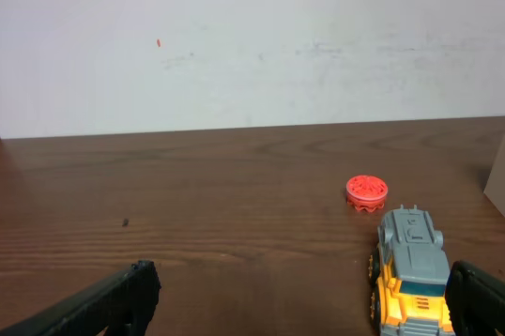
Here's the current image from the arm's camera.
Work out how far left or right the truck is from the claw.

8.2 cm right.

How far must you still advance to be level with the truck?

Approximately 9.8 cm.

